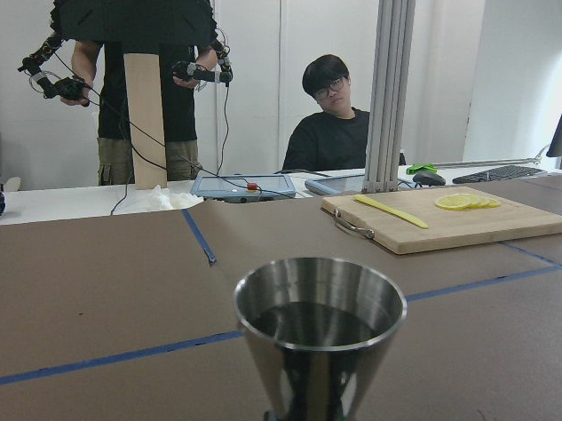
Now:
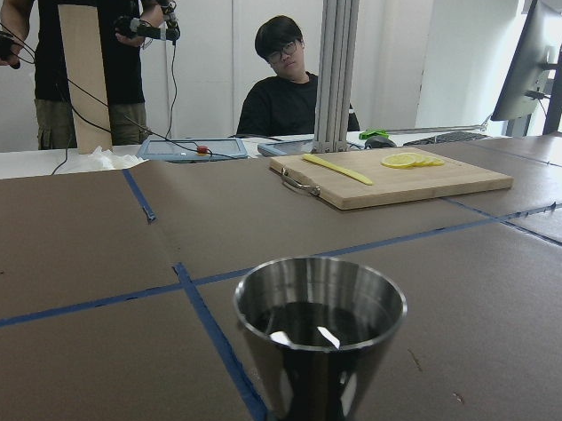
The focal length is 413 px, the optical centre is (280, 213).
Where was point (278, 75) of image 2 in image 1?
[324, 110]
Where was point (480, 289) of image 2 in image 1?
[550, 346]
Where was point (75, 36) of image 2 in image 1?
[137, 82]
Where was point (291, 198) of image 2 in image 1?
[345, 241]
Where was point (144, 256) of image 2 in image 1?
[208, 300]
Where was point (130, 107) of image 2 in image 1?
[183, 145]
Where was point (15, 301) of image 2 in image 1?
[94, 343]
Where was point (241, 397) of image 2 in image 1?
out of view
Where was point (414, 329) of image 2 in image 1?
[482, 387]
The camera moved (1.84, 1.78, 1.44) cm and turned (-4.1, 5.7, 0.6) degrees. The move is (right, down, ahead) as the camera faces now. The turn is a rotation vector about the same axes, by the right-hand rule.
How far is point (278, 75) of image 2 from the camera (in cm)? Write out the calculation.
Same point in image 1: (324, 110)
Lens distortion: small
With the camera's turn undone = (324, 110) rotated by (4.1, -5.7, -0.6) degrees = (282, 78)
Disparity in x = 282 - 278 = 4 px, too small to triangulate
Depth by eye: about 184.4 cm
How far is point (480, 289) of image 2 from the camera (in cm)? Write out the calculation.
Same point in image 1: (550, 346)
Lens distortion: small
With the camera's turn undone = (550, 346) rotated by (4.1, -5.7, -0.6) degrees = (491, 305)
Disparity in y = 305 - 289 = 16 px
Pixels from centre = 305 - 213 = 92 px
Depth = (focal length * move down - pixels from centre * move ahead) / disparity = (413 * 1.78 - 92 * 1.44) / 16 = (735.14 - 132.48) / 16 = 602.66 / 16 = 37.7 cm
